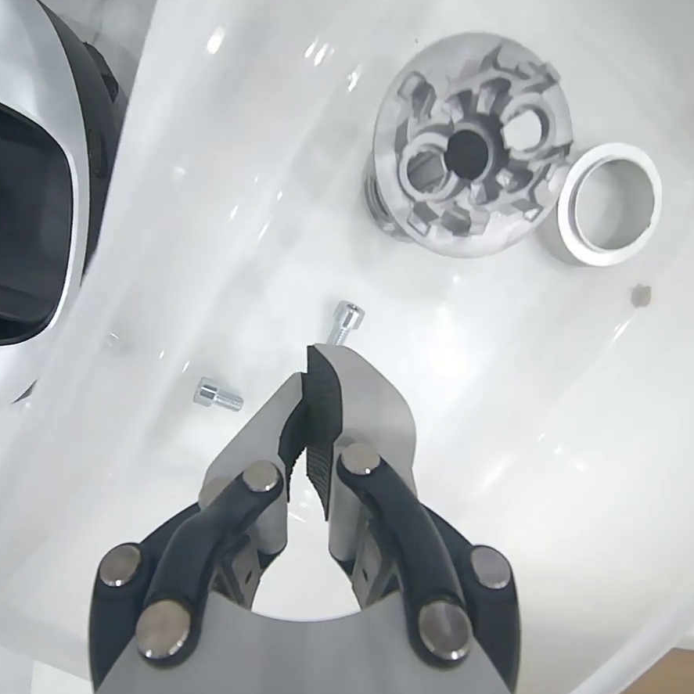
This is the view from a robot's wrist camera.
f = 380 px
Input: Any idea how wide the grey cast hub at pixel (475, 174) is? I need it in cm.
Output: Approx. 5.3 centimetres.
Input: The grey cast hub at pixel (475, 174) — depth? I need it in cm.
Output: Approx. 9.9 centimetres.
